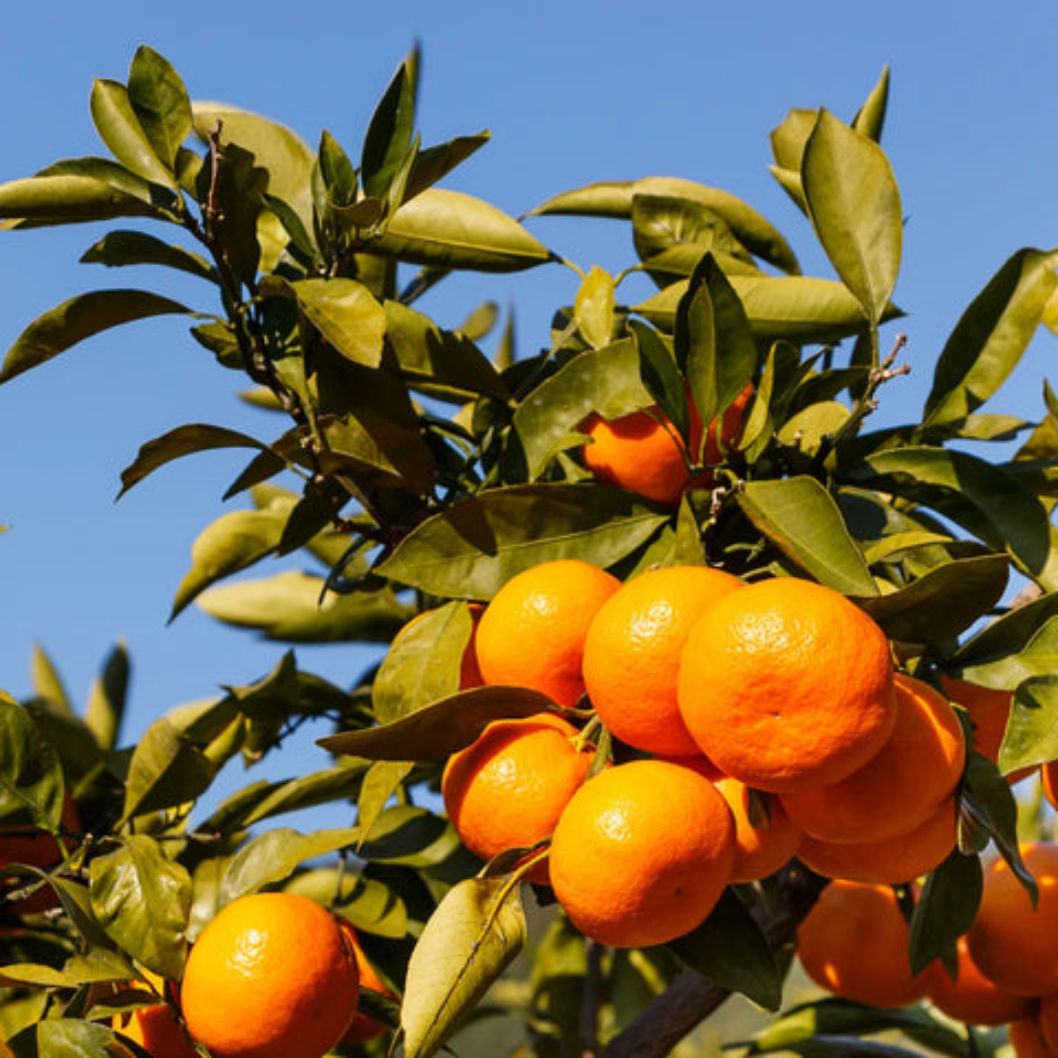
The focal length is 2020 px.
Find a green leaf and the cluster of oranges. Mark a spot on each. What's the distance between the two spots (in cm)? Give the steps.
Green leaf: at (519, 536), depth ≈ 66.7 cm
Cluster of oranges: at (702, 746), depth ≈ 58.2 cm
Offset in the image plane ≈ 8.0 cm
Depth offset = 66.7 − 58.2 = 8.5 cm
Total distance = √(offset in the image plane² + depth offset²) = √(8.0² + 8.5²) = 11.7 cm
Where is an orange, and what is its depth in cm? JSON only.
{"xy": [787, 686], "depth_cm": 56.6}
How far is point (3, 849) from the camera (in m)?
0.753
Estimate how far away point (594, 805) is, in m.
0.584
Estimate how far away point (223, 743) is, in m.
0.845
